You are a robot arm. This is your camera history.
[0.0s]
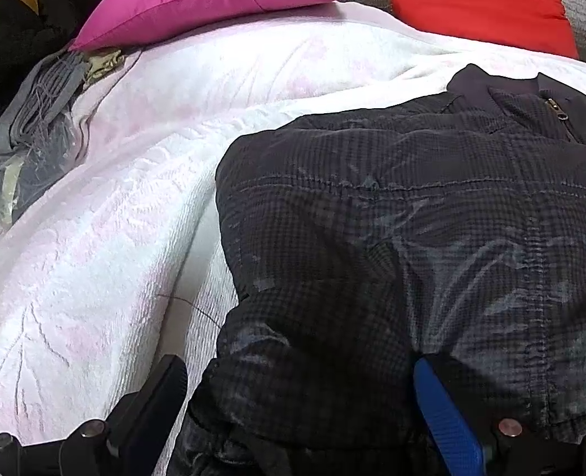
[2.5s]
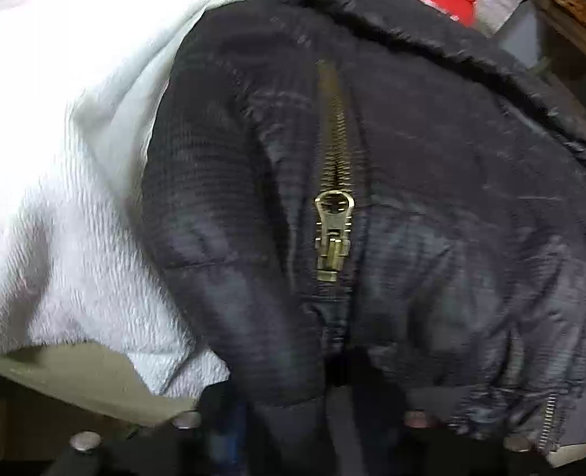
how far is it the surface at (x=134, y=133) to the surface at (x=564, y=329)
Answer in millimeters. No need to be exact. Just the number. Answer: 205
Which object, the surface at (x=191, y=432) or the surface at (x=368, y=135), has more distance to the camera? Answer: surface at (x=368, y=135)
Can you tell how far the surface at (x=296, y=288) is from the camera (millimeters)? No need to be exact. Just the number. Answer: 96
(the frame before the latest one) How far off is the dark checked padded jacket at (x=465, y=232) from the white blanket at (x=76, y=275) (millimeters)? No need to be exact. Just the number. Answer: 248
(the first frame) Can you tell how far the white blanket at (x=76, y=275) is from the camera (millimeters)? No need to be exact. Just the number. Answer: 213
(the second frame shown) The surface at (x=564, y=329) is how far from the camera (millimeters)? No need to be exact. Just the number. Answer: 119
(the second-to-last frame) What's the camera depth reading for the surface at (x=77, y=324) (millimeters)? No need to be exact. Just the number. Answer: 180
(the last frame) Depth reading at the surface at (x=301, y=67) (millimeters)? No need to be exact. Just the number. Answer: 132
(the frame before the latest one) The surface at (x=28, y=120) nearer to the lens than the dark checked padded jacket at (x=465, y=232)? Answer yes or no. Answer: no
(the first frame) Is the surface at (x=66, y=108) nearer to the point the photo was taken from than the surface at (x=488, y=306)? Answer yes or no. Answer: no
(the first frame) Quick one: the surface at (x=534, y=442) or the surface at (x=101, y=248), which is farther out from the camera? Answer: surface at (x=101, y=248)
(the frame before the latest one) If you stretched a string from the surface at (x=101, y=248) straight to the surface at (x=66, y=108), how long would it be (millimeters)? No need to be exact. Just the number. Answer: 320
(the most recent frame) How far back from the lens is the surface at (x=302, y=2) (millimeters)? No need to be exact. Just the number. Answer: 215
